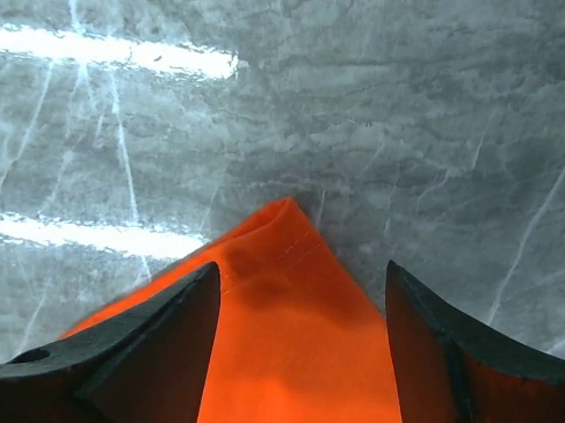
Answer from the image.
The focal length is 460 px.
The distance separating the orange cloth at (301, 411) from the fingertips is 7.0 cm.
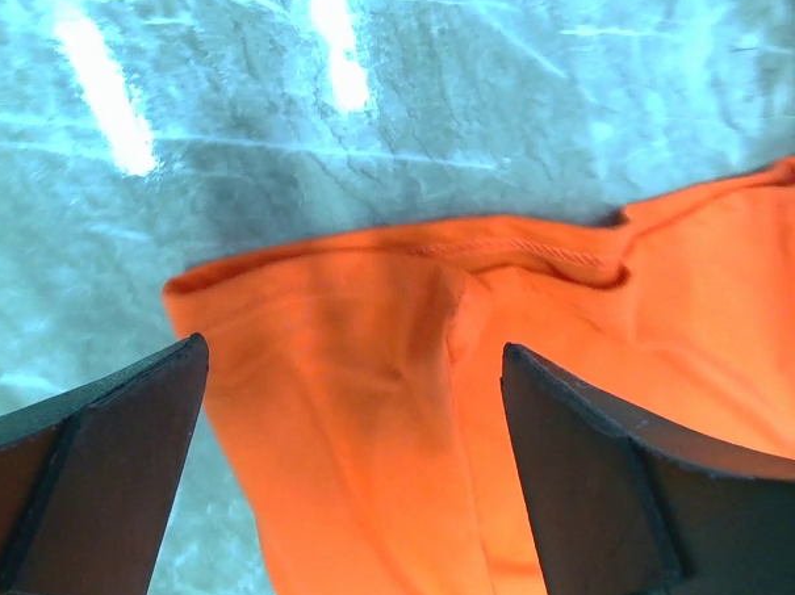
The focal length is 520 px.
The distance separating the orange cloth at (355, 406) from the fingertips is 8.1 cm.
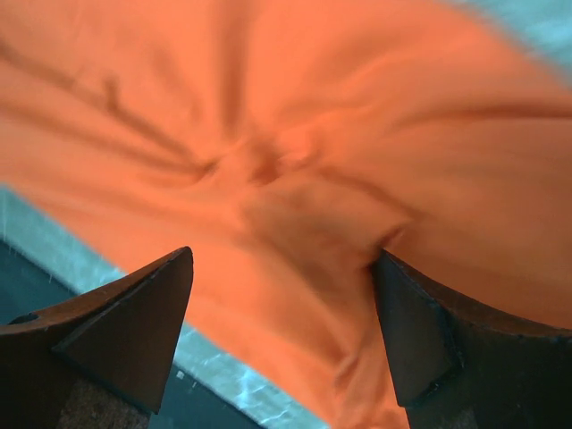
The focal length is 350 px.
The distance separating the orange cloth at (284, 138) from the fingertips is 5.3 cm.
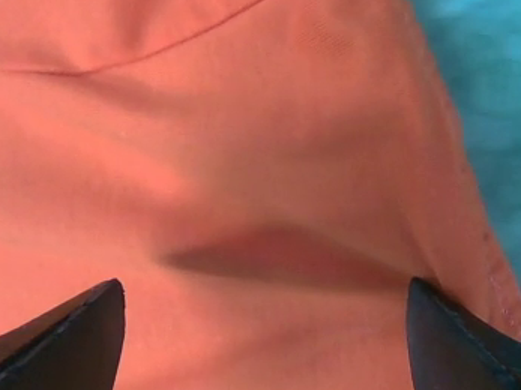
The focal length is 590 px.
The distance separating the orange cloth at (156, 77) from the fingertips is 6.2 cm.
